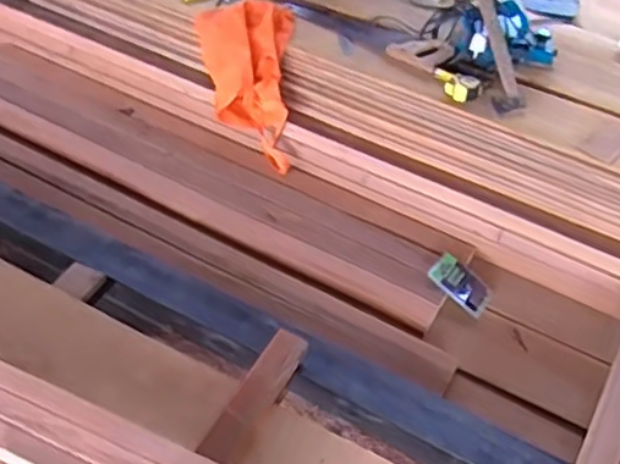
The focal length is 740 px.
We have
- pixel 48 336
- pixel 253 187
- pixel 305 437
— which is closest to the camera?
pixel 305 437

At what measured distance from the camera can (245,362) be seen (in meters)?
1.68

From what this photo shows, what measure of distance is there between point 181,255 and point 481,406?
0.77 metres

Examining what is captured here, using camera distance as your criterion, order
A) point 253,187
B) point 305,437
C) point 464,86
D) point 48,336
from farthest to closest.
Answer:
point 253,187
point 464,86
point 48,336
point 305,437

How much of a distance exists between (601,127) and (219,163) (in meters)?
1.01

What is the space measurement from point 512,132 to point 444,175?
197 mm

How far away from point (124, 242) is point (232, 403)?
1.797 feet

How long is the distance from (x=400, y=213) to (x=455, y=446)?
2.035 feet

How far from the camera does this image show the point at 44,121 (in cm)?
227.1

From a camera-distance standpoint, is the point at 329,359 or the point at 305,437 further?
the point at 329,359

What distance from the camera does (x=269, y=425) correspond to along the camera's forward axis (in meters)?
1.47

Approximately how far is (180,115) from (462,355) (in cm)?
106.8

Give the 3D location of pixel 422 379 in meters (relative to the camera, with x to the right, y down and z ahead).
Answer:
(0.250, 0.327, 1.640)

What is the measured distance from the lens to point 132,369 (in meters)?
1.62

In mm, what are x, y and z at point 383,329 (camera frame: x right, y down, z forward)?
(170, 225, 1717)

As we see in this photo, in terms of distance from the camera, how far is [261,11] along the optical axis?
1993 millimetres

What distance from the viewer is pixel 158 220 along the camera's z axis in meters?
1.90

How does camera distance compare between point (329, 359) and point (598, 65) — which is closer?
point (329, 359)

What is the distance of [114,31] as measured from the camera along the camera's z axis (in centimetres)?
222.4

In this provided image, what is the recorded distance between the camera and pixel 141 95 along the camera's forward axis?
7.271 feet

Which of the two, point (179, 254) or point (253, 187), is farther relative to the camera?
point (253, 187)

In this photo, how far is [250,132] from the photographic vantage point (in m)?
2.03

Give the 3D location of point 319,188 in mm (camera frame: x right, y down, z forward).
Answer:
(26, -116, 1980)
